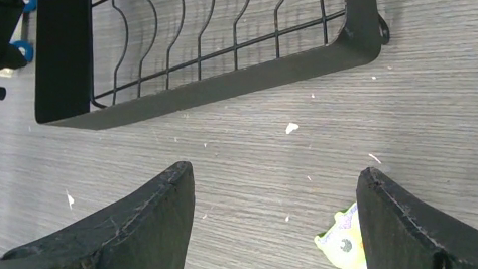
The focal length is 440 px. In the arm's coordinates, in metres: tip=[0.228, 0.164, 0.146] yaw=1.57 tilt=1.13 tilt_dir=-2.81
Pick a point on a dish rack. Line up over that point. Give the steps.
Dish rack: at (212, 7)
Spot straight below the gripper: (406, 182)
Error right in the image ≈ -0.148 m
Error up in the image ≈ 0.143 m
Image right, in the arm's axes = (cos(yaw), sin(yaw)) = (cos(1.57), sin(1.57)) = (0.001, 1.000)
Image up, in the arm's axes = (-sin(yaw), cos(yaw)) = (-1.000, 0.001)
Move = error right × image right + error up × image up = -0.148 × (0.001, 1.000) + 0.143 × (-1.000, 0.001) = (-0.143, -0.148) m
Goal = tip + move = (0.228, 0.164) + (-0.143, -0.148) = (0.085, 0.016) m
Length of the move = √((-0.143)² + (-0.148)²) = 0.206 m
Lined up already (within 0.02 m)? 0.206 ≥ 0.02, so no
